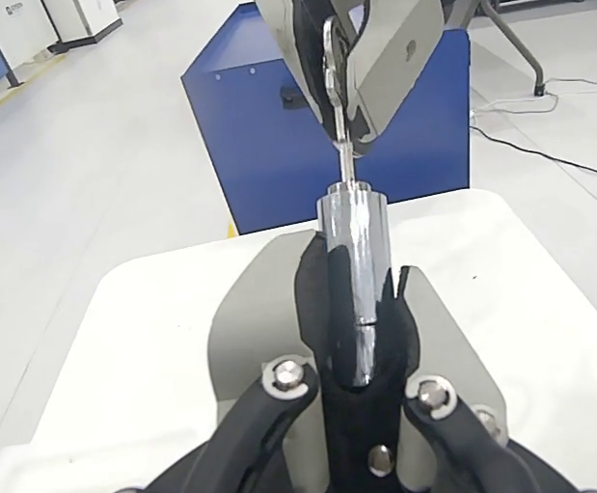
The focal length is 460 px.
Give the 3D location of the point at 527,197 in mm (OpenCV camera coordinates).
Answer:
(892, -198, 1719)

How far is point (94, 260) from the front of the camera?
1.962 meters

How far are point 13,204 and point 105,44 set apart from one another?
11.999ft

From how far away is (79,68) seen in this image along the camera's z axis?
15.877 ft

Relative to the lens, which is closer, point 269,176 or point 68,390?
point 68,390

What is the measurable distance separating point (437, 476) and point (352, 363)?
3.5 cm

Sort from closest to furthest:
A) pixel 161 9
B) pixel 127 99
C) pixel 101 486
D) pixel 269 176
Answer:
pixel 101 486 → pixel 269 176 → pixel 127 99 → pixel 161 9

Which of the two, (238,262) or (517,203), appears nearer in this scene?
(238,262)

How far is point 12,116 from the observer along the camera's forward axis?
4001mm

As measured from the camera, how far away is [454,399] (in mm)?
81

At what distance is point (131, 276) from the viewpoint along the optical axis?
0.695 m

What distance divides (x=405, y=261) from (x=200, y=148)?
88.71 inches

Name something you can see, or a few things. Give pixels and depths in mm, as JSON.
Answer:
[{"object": "lock cylinder", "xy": [353, 301], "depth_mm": 115}]

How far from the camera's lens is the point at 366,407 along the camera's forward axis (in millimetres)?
99

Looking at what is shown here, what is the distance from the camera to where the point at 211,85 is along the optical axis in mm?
686

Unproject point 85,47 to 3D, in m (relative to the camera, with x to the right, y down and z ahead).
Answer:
(-2.391, -2.236, 5.646)

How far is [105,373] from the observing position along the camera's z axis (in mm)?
540

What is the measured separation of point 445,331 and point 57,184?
9.509 feet
